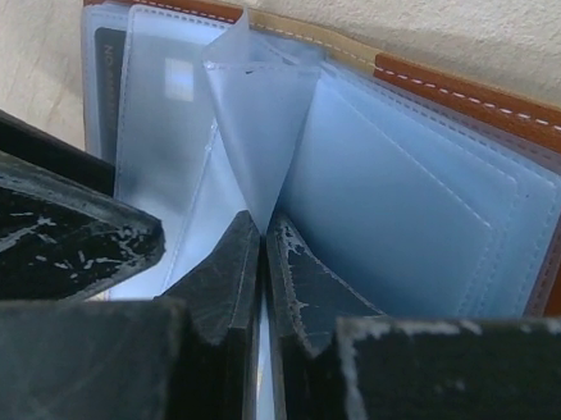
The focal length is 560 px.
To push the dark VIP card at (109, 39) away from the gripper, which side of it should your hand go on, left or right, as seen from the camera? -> Right.
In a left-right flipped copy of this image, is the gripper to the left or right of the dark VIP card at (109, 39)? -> Left.
